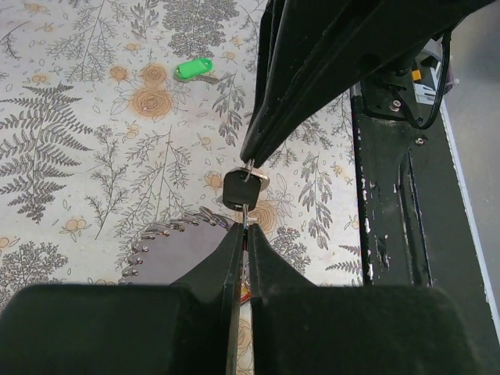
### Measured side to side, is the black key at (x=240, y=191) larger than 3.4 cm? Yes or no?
No.

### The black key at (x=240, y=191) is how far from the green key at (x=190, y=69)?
About 24.5 cm.

